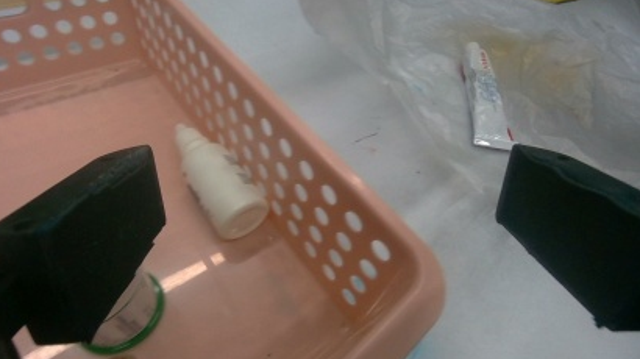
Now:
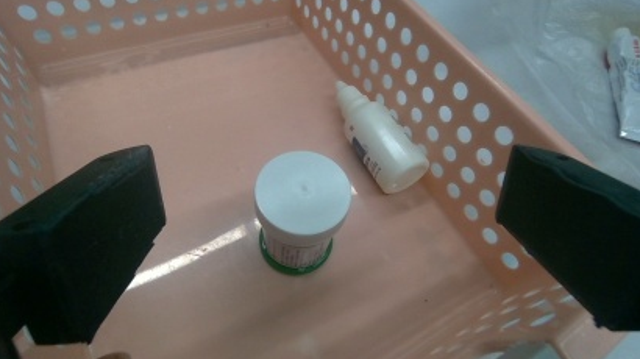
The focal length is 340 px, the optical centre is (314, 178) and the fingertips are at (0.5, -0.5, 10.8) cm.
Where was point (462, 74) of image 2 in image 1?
[263, 110]
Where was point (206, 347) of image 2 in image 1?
out of view
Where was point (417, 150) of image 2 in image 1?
[248, 190]
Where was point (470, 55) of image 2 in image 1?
[271, 91]
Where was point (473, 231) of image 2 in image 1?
[317, 268]
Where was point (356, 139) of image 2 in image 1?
[190, 186]
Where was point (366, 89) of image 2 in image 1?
[209, 130]
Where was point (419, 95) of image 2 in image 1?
[243, 133]
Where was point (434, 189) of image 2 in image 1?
[280, 227]
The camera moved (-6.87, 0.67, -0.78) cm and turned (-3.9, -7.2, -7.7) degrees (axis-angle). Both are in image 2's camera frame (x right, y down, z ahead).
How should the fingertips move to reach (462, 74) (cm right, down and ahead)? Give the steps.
In image 1: (263, 110)
Lens distortion: small
With the camera's turn undone = (263, 110) rotated by (3.9, 7.2, 7.7) degrees = (317, 83)
Shift in x = 317 - 462 = -145 px
Pixels from centre = 317 - 314 = 3 px
Depth = (focal length × move right - pixels from centre × move ahead) / shift = (340 × (-6.87) - 3 × (-0.78)) / (-145) = (-2335.8 - (-2.34)) / (-145) = -2333.46 / (-145) = 16.1 cm
Right of the camera = (x - centre x) × depth / focal length = (462 - 314) × 16.1 / 340 = 7.0 cm
Down from the camera = (y - centre y) × depth / focal length = (74 - 178) × 16.1 / 340 = -4.9 cm
From the fingertips = (right, down, depth) - fingertips = (7.0, -4.9, 16.1) - (0.5, -0.5, 10.8) = (6.5, -4.4, 5.3) cm
Is that point where the fingertips would close? no
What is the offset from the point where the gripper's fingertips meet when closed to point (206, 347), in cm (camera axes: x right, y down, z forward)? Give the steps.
In image 1: out of view, so can't triangulate
Depth ≈ 15.2 cm
Right of the camera = (x - centre x) × depth / focal length = (206 - 314) × 15.2 / 340 = -4.8 cm
Down from the camera = (y - centre y) × depth / focal length = (347 - 178) × 15.2 / 340 = 7.6 cm
From the fingertips = (right, down, depth) - fingertips = (-4.8, 7.6, 15.2) - (0.5, -0.5, 10.8) = (-5.3, 8.1, 4.4) cm
Is that point where the fingertips would close? no
